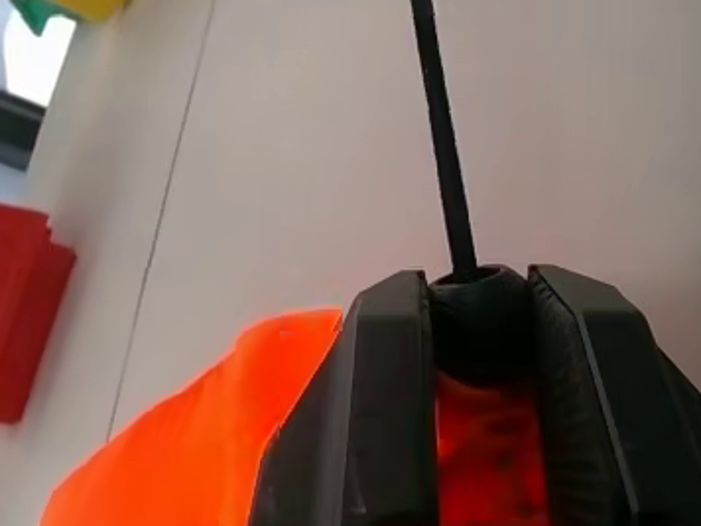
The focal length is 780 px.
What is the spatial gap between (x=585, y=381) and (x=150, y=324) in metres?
0.246

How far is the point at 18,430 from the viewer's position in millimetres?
413

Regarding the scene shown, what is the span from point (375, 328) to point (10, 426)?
1.334ft

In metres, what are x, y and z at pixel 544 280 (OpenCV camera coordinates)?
(0.023, 0.002, 0.090)

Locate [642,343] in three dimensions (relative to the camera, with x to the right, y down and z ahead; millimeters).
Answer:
(27, 8, 71)

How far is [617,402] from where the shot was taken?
65mm

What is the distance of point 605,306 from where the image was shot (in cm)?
7.7

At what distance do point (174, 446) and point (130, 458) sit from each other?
0.022 metres

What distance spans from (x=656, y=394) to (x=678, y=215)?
5.4 cm

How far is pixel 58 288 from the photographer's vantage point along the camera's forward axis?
425 mm

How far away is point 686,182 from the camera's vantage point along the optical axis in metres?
0.113

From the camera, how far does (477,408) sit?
94 millimetres

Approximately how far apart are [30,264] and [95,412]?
12.2 centimetres

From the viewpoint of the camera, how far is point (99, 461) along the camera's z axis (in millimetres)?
204

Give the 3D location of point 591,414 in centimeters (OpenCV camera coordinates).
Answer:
(2.1, 1.3, 6.5)

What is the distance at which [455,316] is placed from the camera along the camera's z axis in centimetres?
9.4

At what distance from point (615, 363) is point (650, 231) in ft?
0.175

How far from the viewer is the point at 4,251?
1.316ft
